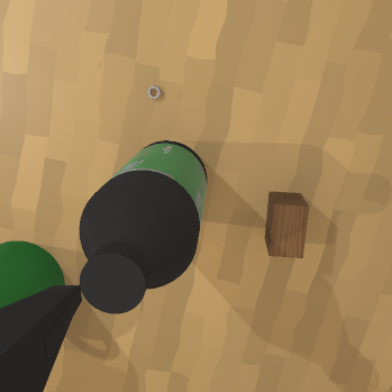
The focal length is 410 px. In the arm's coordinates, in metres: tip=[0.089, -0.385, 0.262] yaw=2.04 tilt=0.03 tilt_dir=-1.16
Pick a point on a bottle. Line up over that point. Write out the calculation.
Bottle: pixel (142, 226)
Where the gripper would land: (232, 144)
Offset right in the picture ≈ -0.048 m
Offset up in the picture ≈ -0.015 m
Picture right, in the arm's axes = (cos(yaw), sin(yaw)) = (cos(2.04), sin(2.04)) = (-0.452, 0.892)
Picture up, in the arm's axes = (-sin(yaw), cos(yaw)) = (-0.892, -0.452)
Move = offset right × picture right + offset up × picture up = -0.048 × (-0.452, 0.892) + (-0.015) × (-0.892, -0.452) = (0.035, -0.036) m
Goal = tip + move = (0.089, -0.385) + (0.035, -0.036) = (0.124, -0.421) m
Length of the move = √(0.035² + (-0.036)²) = 0.050 m
Lined up before moving (within 0.02 m)? 0.050 ≥ 0.02, so no
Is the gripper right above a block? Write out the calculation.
Block: pixel (285, 225)
Where the gripper would land: (232, 144)
Offset right in the picture ≈ 0.043 m
Offset up in the picture ≈ -0.060 m
Picture right, in the arm's axes = (cos(yaw), sin(yaw)) = (cos(2.04), sin(2.04)) = (-0.452, 0.892)
Picture up, in the arm's axes = (-sin(yaw), cos(yaw)) = (-0.892, -0.452)
Move = offset right × picture right + offset up × picture up = 0.043 × (-0.452, 0.892) + (-0.060) × (-0.892, -0.452) = (0.034, 0.065) m
Goal = tip + move = (0.089, -0.385) + (0.034, 0.065) = (0.123, -0.320) m
Length of the move = √(0.034² + 0.065²) = 0.073 m
Lined up (within 0.02 m)? 0.073 ≥ 0.02, so no
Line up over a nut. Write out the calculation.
Nut: pixel (151, 93)
Where the gripper would land: (232, 144)
Offset right in the picture ≈ -0.068 m
Offset up in the picture ≈ 0.043 m
Picture right, in the arm's axes = (cos(yaw), sin(yaw)) = (cos(2.04), sin(2.04)) = (-0.452, 0.892)
Picture up, in the arm's axes = (-sin(yaw), cos(yaw)) = (-0.892, -0.452)
Move = offset right × picture right + offset up × picture up = -0.068 × (-0.452, 0.892) + 0.043 × (-0.892, -0.452) = (-0.008, -0.080) m
Goal = tip + move = (0.089, -0.385) + (-0.008, -0.080) = (0.081, -0.465) m
Length of the move = √((-0.008)² + (-0.080)²) = 0.080 m
Lined up before moving (within 0.02 m)? 0.080 ≥ 0.02, so no
